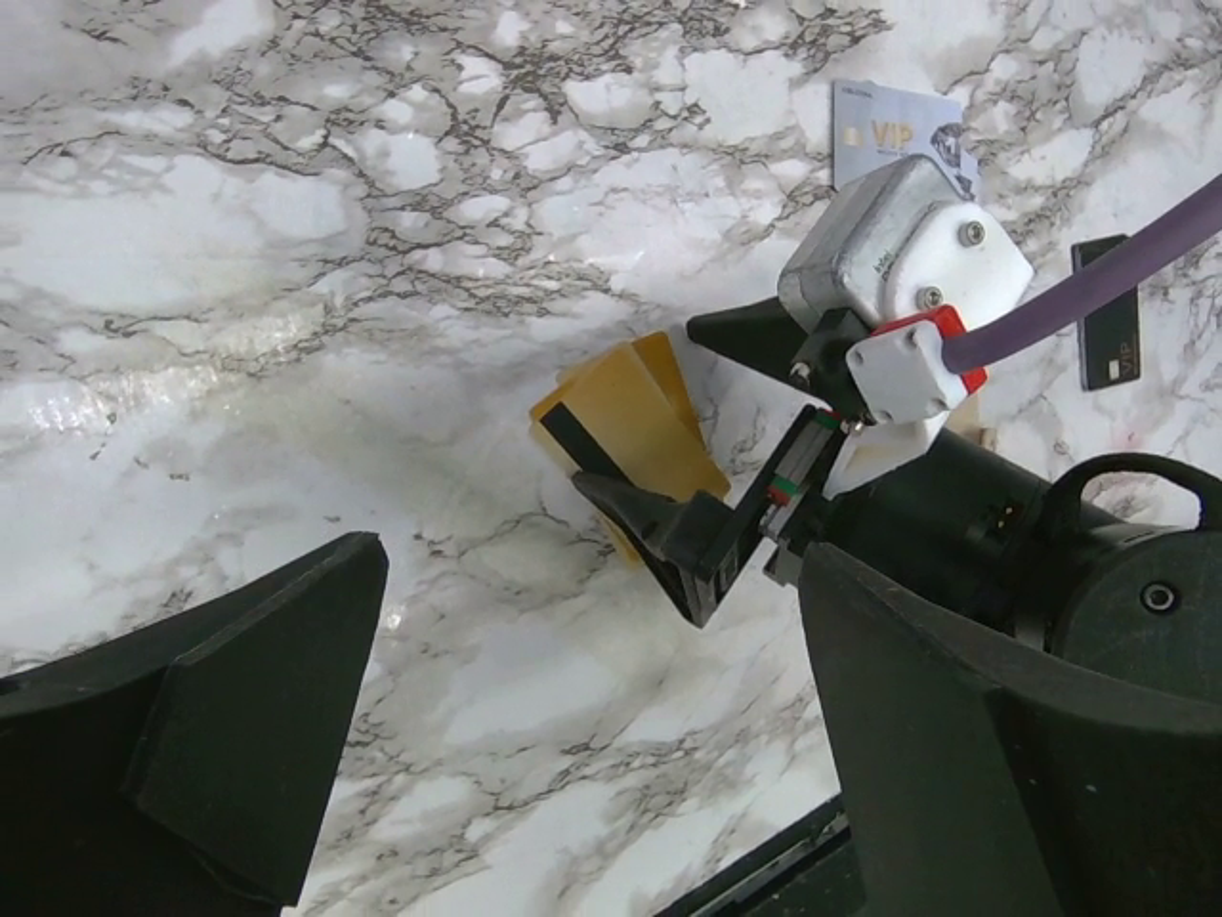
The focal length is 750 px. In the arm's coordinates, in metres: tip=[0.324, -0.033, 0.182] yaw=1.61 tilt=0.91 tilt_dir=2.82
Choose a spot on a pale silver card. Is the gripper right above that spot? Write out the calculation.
Pale silver card: at (884, 125)
Spot straight below the gripper: (428, 500)
Error right in the image ≈ 0.226 m
Error up in the image ≈ 0.182 m
Image right, in the arm's axes = (cos(yaw), sin(yaw)) = (cos(1.61), sin(1.61)) = (-0.039, 0.999)
Image up, in the arm's axes = (-sin(yaw), cos(yaw)) = (-0.999, -0.039)
Move = error right × image right + error up × image up = 0.226 × (-0.039, 0.999) + 0.182 × (-0.999, -0.039) = (-0.191, 0.219) m
Target = tip + move = (0.324, -0.033) + (-0.191, 0.219) = (0.133, 0.186) m
Length of the move = √((-0.191)² + 0.219²) = 0.291 m
Lined up (within 0.02 m)? 0.291 ≥ 0.02, so no
